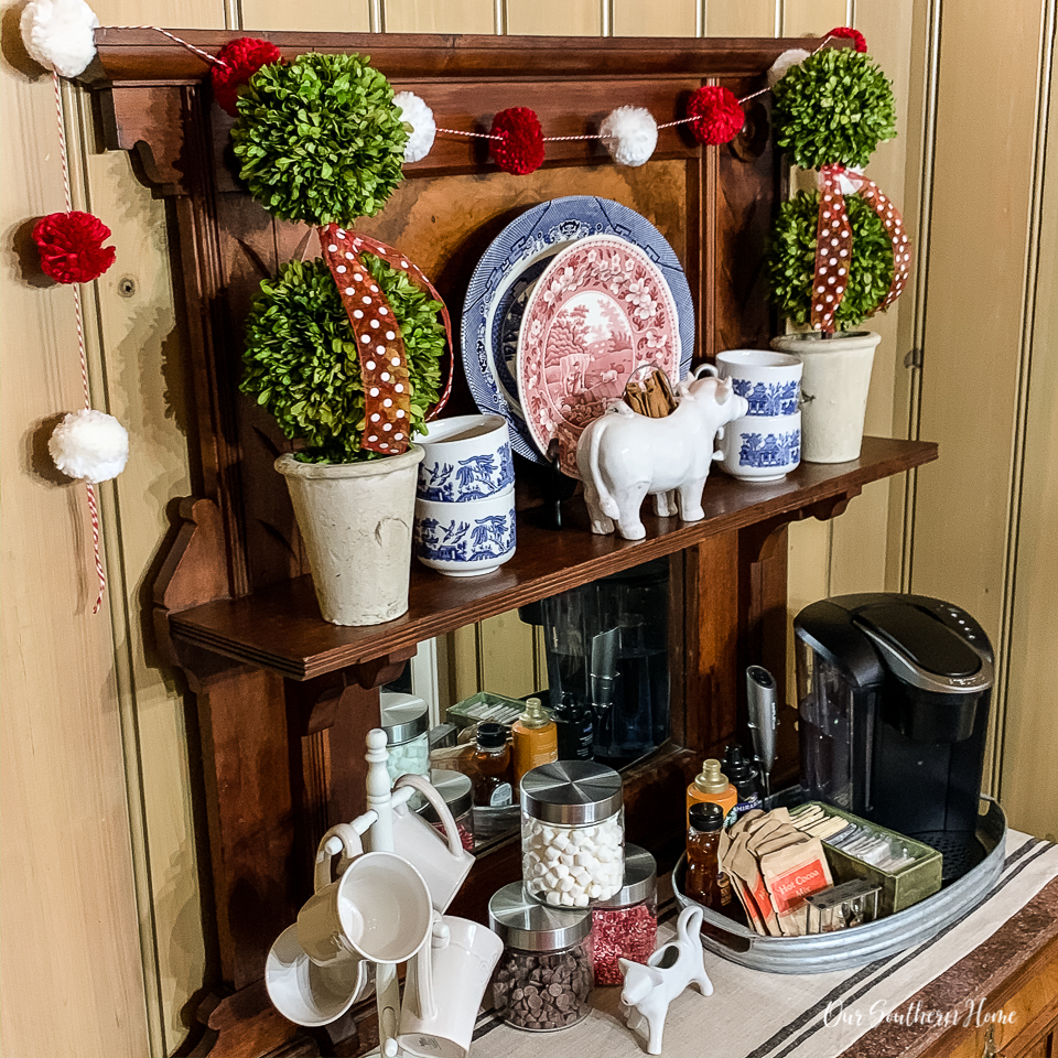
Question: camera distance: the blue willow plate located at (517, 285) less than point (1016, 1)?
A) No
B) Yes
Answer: B) Yes

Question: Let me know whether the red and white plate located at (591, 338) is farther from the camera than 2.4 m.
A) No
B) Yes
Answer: A) No

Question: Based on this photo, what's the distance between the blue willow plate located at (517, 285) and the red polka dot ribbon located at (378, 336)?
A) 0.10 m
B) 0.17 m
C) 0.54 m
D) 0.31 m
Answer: D) 0.31 m

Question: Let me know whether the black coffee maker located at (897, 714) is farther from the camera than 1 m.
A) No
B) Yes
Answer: B) Yes

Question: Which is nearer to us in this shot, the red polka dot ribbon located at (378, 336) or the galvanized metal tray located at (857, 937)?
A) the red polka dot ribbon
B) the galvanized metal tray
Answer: A) the red polka dot ribbon

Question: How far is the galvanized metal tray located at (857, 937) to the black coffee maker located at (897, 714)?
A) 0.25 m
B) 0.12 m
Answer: A) 0.25 m

